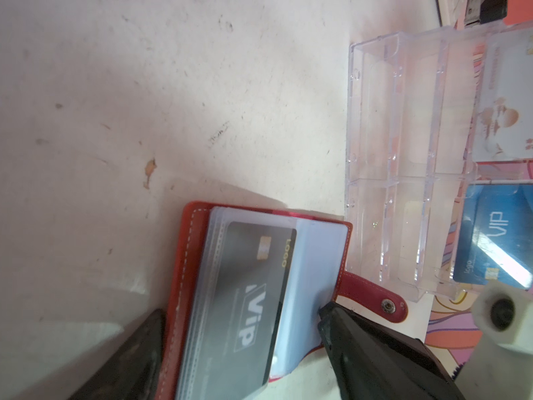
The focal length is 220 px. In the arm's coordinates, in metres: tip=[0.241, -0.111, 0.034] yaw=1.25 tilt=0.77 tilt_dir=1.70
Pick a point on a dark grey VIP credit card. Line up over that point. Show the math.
Dark grey VIP credit card: at (252, 294)
Where the gripper would land: (231, 312)
Error right in the image ≈ 0.013 m
Error up in the image ≈ 0.002 m
Image right, in the arm's axes = (cos(yaw), sin(yaw)) = (cos(1.25), sin(1.25)) = (0.315, 0.949)
Image up, in the arm's axes = (-sin(yaw), cos(yaw)) = (-0.949, 0.315)
Move = error right * image right + error up * image up = 0.013 * (0.315, 0.949) + 0.002 * (-0.949, 0.315) = (0.002, 0.013) m
New position = tip + move = (0.241, -0.111) + (0.002, 0.013) = (0.243, -0.098) m
Length of the move = sqrt(0.002^2 + 0.013^2) = 0.013 m
Lined up before the move (within 0.02 m)? 0.013 < 0.02, so yes
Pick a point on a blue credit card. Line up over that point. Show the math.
Blue credit card: at (505, 235)
Where the gripper would land: (231, 312)
Error right in the image ≈ 0.232 m
Error up in the image ≈ 0.003 m
Image right, in the arm's axes = (cos(yaw), sin(yaw)) = (cos(1.25), sin(1.25)) = (0.315, 0.949)
Image up, in the arm's axes = (-sin(yaw), cos(yaw)) = (-0.949, 0.315)
Move = error right * image right + error up * image up = 0.232 * (0.315, 0.949) + 0.003 * (-0.949, 0.315) = (0.070, 0.221) m
New position = tip + move = (0.241, -0.111) + (0.070, 0.221) = (0.311, 0.110) m
Length of the move = sqrt(0.070^2 + 0.221^2) = 0.232 m
Lined up before the move (within 0.02 m)? 0.232 >= 0.02, so no
